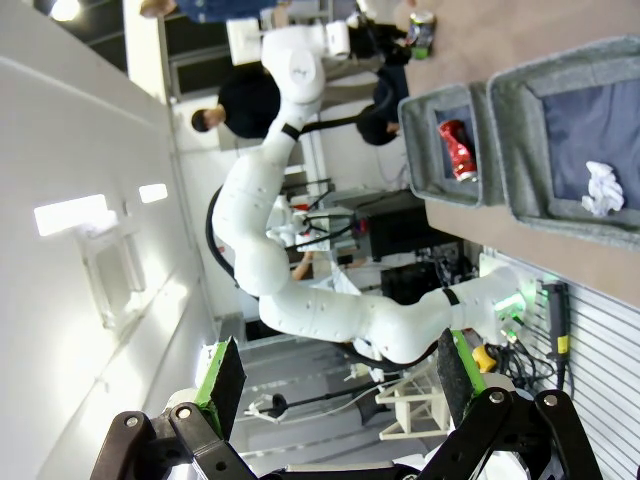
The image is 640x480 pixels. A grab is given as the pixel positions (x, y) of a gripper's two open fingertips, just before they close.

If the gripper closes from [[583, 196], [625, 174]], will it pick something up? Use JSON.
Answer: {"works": true}

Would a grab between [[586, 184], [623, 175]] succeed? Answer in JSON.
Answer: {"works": true}

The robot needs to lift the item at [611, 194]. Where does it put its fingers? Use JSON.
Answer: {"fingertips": [[584, 192], [622, 169]]}

